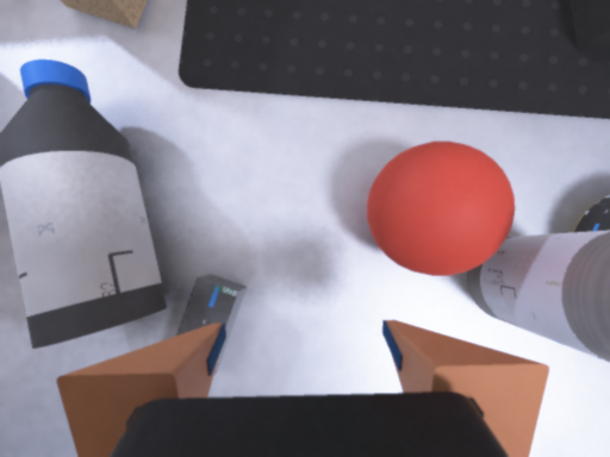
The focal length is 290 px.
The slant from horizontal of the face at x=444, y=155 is 39 deg.
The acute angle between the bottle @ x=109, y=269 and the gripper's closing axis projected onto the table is 76 deg.
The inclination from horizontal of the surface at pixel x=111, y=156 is 71 deg.
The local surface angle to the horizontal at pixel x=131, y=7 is 90 deg.
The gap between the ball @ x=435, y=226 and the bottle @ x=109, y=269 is 12.2 centimetres.
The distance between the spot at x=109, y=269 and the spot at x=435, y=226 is 15.2 centimetres.
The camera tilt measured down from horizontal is 86 deg.
